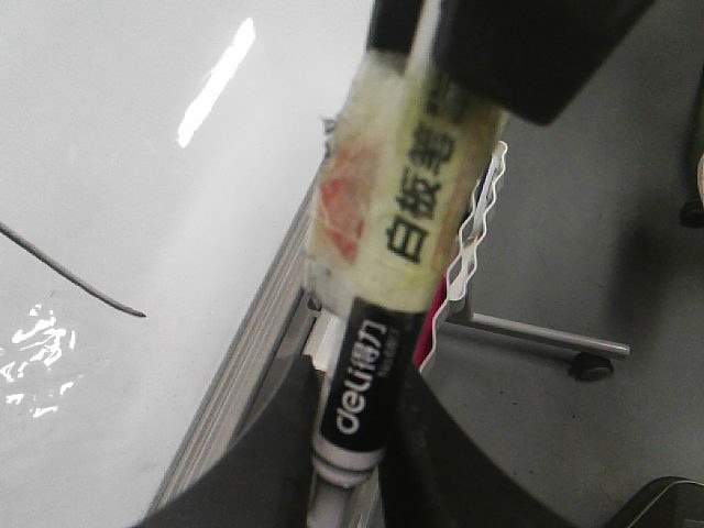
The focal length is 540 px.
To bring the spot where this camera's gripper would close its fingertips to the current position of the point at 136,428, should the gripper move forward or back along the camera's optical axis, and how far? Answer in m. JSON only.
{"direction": "forward", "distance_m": 0.084}

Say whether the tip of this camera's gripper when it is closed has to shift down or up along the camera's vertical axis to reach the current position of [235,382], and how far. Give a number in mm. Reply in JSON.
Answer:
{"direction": "down", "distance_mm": 24}

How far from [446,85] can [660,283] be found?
4.918 feet

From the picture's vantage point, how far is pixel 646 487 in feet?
3.542

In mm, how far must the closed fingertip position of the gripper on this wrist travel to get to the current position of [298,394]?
26

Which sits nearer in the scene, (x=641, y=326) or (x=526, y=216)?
(x=641, y=326)

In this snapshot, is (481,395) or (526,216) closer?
(481,395)

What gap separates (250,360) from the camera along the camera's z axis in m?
0.227

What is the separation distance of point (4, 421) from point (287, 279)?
0.114 meters

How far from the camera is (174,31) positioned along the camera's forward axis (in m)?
0.229

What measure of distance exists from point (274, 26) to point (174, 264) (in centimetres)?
12.3

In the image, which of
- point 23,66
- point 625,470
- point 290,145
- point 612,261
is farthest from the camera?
point 612,261

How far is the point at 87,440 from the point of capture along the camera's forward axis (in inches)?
7.50

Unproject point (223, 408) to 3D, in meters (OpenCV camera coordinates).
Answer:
(-0.051, 0.066, 0.217)

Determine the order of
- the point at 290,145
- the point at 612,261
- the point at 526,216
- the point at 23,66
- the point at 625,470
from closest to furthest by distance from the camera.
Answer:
the point at 23,66, the point at 290,145, the point at 625,470, the point at 612,261, the point at 526,216

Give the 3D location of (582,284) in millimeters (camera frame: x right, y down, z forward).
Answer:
(591, 109, 1403)

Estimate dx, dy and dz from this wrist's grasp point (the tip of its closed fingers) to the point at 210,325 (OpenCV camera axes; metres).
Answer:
(-0.057, 0.001, 0.104)

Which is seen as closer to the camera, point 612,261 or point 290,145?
point 290,145

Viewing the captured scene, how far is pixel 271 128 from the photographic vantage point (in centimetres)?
24.9

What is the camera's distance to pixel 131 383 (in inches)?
7.91

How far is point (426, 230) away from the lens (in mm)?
85

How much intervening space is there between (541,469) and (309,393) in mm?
1248

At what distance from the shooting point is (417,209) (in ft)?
0.278

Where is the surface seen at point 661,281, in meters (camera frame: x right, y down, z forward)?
(0.775, 0.098, 1.373)

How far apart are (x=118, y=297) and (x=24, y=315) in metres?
0.030

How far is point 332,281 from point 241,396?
146 mm

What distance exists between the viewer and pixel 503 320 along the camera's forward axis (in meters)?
1.362
